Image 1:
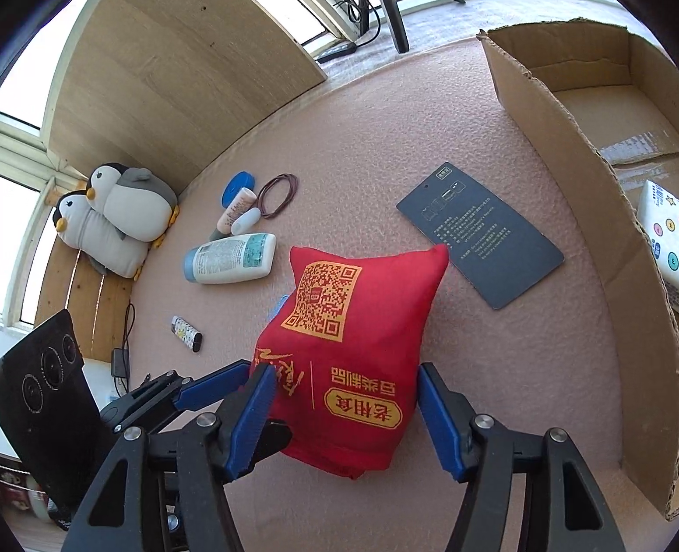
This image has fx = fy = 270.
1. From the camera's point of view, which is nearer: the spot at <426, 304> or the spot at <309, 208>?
The spot at <426, 304>
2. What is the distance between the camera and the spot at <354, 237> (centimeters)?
18.7 cm
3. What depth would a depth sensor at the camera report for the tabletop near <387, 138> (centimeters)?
19.8 cm
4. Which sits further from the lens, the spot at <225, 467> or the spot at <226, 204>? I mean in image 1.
The spot at <226, 204>
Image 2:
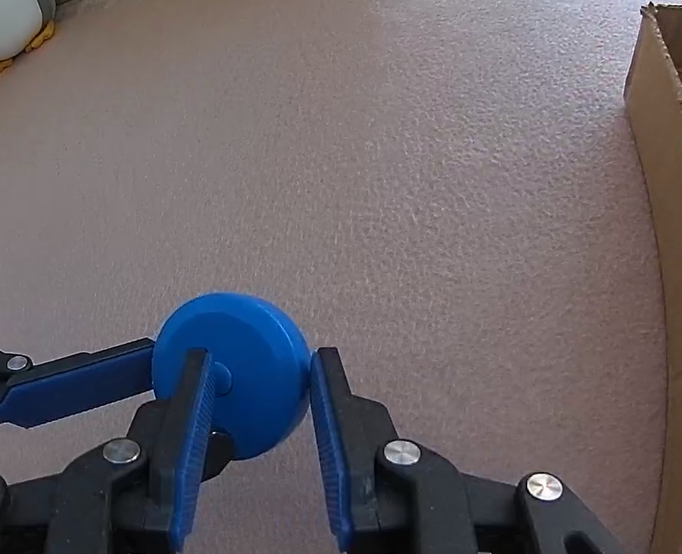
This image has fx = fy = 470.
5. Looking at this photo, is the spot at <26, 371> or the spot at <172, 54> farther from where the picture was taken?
The spot at <172, 54>
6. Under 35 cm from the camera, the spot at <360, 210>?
Yes
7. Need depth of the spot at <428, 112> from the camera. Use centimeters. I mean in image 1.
18.3 cm
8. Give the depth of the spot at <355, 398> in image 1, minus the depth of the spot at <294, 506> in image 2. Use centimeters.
-8.1 cm
